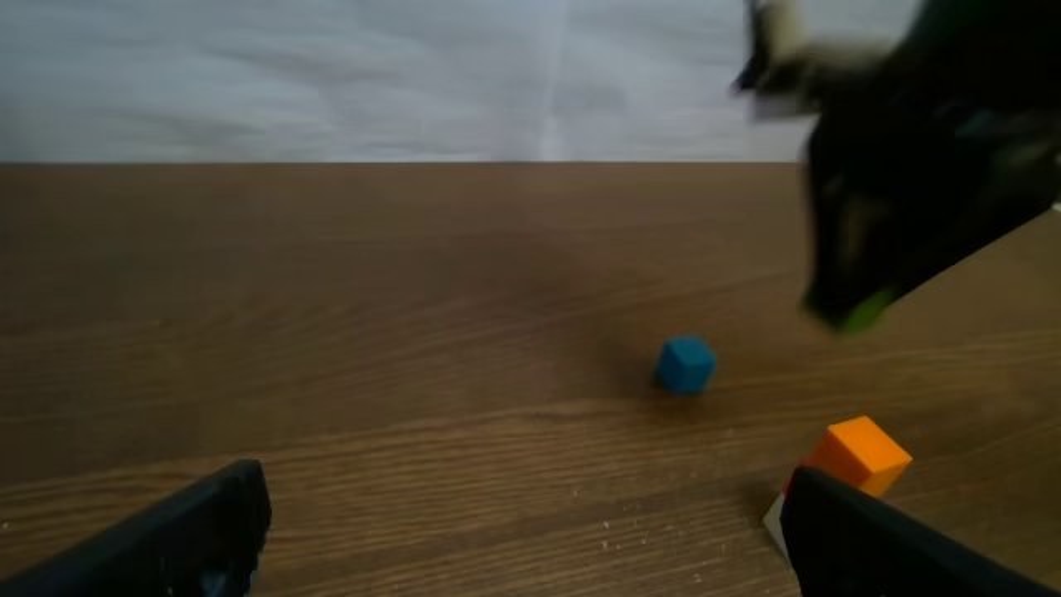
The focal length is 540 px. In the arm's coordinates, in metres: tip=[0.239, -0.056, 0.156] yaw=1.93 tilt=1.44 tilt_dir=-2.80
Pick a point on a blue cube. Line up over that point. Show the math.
Blue cube: at (683, 364)
Going straight down, the gripper lands: below the image
Gap right in the image ≈ 0.114 m
Gap up in the image ≈ 0.215 m
Image right, in the arm's axes = (cos(yaw), sin(yaw)) = (cos(1.93), sin(1.93)) = (-0.352, 0.936)
Image up, in the arm's axes = (-sin(yaw), cos(yaw)) = (-0.936, -0.352)
Move = gap right * image right + gap up * image up = 0.114 * (-0.352, 0.936) + 0.215 * (-0.936, -0.352) = (-0.241, 0.031) m
Target = tip + move = (0.239, -0.056) + (-0.241, 0.031) = (-0.002, -0.025) m
Length of the move = sqrt((-0.241)^2 + 0.031^2) = 0.243 m
Already lined up (within 0.02 m)? 0.243 >= 0.02, so no
